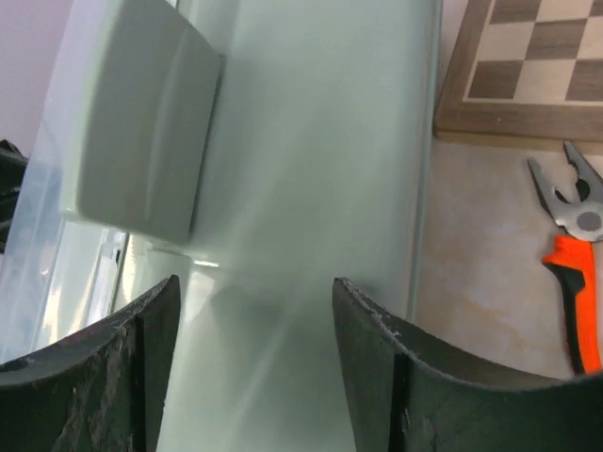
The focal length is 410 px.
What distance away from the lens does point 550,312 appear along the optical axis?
282 mm

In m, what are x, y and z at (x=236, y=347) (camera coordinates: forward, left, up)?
(0.157, 0.025, -0.048)

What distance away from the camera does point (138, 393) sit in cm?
9.3

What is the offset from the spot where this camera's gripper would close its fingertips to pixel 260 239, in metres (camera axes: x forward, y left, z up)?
(0.016, 0.000, 0.016)

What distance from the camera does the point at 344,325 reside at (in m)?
0.13

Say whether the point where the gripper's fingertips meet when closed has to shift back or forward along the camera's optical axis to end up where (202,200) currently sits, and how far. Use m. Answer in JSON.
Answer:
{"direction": "forward", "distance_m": 0.027}

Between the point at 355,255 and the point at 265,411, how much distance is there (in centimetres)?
6.7

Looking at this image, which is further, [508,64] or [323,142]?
[508,64]

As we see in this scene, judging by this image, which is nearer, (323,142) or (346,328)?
(346,328)

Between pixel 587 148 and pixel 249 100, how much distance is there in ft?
0.78

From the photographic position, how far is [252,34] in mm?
183

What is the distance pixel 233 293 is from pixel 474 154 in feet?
0.80

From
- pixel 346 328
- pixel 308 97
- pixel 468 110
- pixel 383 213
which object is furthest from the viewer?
pixel 468 110

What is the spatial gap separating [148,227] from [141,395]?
2.69 inches

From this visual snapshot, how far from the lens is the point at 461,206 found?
0.32 metres

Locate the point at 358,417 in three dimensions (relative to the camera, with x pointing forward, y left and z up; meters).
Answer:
(0.111, -0.015, -0.052)

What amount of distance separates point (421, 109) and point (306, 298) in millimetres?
82

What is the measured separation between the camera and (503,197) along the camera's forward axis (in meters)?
0.31

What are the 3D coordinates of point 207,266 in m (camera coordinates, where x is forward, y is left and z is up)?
(0.167, 0.039, -0.017)

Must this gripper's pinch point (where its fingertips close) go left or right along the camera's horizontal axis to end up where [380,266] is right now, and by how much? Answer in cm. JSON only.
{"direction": "right", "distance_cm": 4.4}

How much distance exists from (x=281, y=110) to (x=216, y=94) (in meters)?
0.04

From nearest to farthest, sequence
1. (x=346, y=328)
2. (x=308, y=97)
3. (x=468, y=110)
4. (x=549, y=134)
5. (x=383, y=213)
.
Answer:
1. (x=346, y=328)
2. (x=383, y=213)
3. (x=308, y=97)
4. (x=549, y=134)
5. (x=468, y=110)

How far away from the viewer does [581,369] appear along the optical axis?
253 mm

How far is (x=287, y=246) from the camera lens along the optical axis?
0.16m

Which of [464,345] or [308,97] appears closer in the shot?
[308,97]

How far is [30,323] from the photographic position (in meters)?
0.19

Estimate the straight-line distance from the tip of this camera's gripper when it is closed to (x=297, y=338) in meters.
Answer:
0.03
